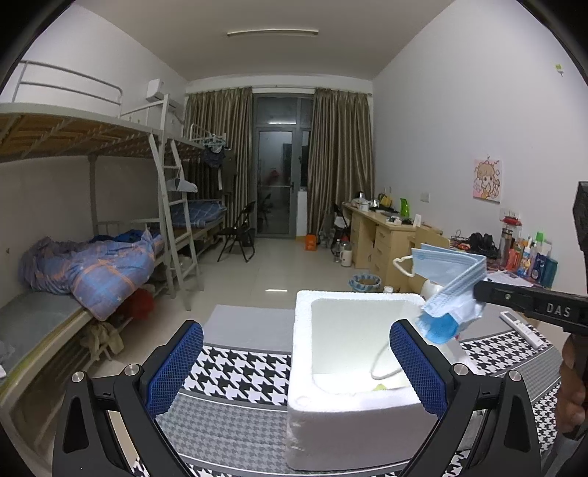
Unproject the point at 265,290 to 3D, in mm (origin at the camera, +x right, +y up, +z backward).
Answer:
(-303, -340, -2202)

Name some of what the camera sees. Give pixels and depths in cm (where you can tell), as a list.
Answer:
- masks (447, 284)
- white foam box (349, 411): 12.4 cm

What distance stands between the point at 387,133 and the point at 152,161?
3.511 metres

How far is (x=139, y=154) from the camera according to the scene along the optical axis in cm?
207.4

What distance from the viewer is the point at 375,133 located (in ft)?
10.838

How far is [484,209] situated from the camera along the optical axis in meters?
1.209

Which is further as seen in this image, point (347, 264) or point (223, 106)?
point (223, 106)

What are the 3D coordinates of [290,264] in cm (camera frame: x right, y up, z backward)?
(-7.4, -11.3, -288.2)

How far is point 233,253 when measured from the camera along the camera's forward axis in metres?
3.207

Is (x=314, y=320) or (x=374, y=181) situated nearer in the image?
(x=314, y=320)

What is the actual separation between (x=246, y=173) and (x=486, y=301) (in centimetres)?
381.7

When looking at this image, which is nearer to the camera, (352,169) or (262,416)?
(262,416)

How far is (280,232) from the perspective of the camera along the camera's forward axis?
4077mm

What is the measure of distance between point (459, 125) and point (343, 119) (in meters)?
2.364

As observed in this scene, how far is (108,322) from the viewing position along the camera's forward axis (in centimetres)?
113.6

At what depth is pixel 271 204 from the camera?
3.918 meters

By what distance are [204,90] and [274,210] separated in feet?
8.837

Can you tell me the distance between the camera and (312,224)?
3823mm
